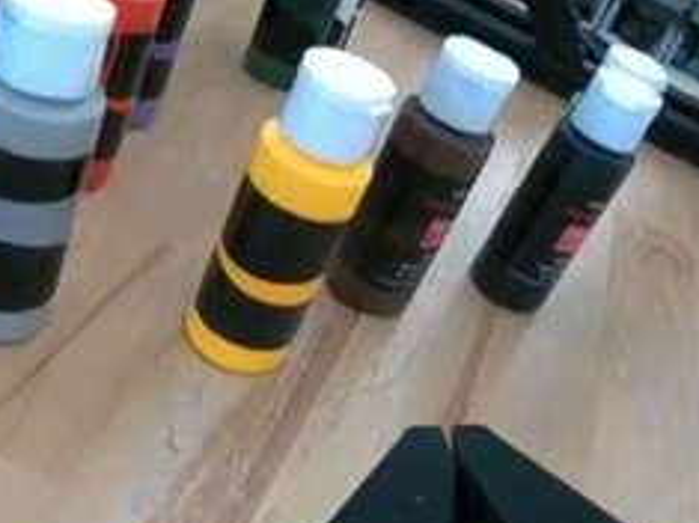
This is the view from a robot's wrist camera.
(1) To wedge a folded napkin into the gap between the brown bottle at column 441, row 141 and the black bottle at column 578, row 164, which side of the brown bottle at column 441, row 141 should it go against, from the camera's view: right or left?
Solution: right
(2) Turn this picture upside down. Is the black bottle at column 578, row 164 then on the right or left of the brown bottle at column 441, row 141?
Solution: left
